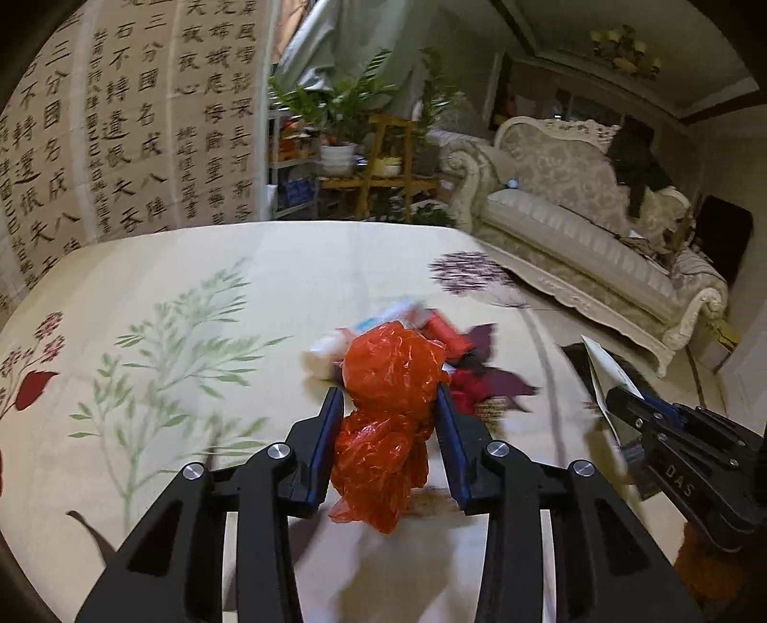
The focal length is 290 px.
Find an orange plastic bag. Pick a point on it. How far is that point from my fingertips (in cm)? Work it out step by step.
Where the fingertips would meet: at (386, 398), depth ≈ 13.1 cm
Orange plastic bag: at (392, 368), depth ≈ 10.7 cm
Ahead = object depth - fingertip depth = 10.7 - 13.1 = -2.4 cm
Right of the fingertips ≈ 0.2 cm
Down from the fingertips ≈ -1.8 cm
Distance = √(ahead² + right² + down²) = √((-2.4)² + 0.2² + (-1.8)²) = 3.0 cm
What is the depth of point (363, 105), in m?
1.16
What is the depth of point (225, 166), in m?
0.76
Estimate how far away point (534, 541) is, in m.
0.04
